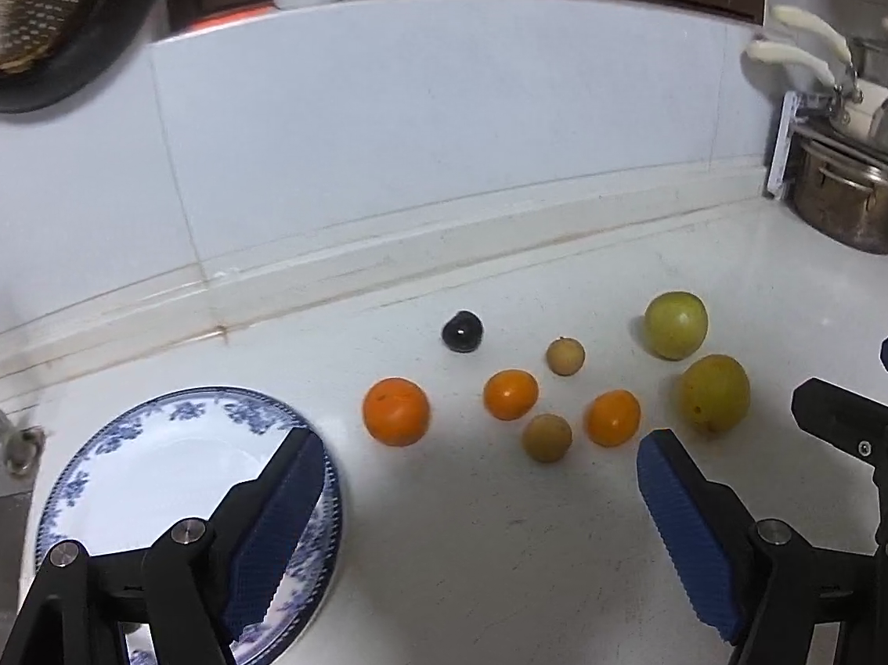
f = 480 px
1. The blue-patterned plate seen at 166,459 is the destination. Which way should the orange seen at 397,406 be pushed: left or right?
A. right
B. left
B
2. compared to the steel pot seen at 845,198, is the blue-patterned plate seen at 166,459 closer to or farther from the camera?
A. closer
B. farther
A
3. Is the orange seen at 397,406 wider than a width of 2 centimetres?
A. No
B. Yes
B
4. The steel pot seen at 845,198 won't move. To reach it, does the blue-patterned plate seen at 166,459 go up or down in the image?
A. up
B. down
A
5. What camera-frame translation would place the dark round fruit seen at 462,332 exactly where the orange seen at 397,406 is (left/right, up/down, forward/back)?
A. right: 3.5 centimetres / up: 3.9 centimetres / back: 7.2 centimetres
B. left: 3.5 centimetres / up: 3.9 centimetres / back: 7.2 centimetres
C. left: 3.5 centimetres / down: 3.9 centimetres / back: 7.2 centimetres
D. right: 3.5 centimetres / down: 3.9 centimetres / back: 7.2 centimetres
C
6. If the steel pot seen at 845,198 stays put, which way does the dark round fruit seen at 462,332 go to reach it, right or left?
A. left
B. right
B
